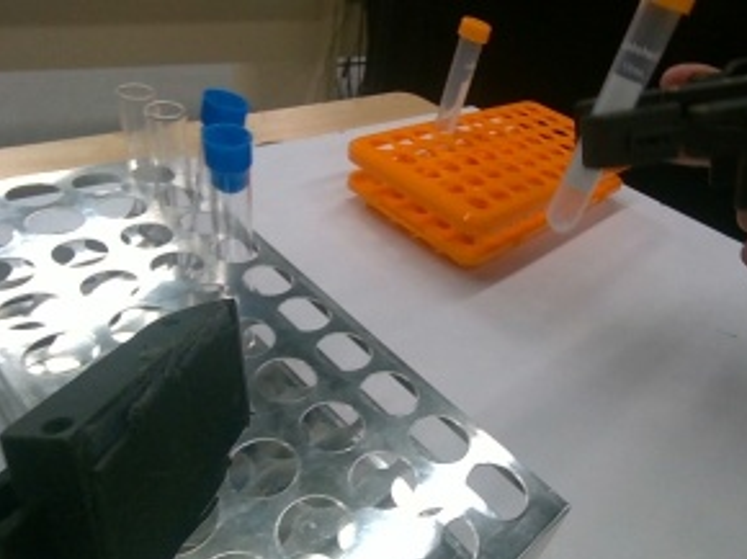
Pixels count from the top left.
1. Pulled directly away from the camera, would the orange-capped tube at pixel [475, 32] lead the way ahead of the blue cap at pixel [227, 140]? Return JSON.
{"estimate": "yes"}
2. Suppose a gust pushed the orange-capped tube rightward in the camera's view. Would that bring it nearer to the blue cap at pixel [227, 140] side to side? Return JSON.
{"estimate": "no"}
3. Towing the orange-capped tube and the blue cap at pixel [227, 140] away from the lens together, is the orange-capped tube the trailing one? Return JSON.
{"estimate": "no"}
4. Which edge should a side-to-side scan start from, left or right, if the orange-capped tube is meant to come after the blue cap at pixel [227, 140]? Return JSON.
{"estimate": "left"}
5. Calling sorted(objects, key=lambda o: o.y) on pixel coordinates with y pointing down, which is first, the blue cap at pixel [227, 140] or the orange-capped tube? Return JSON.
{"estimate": "the orange-capped tube"}
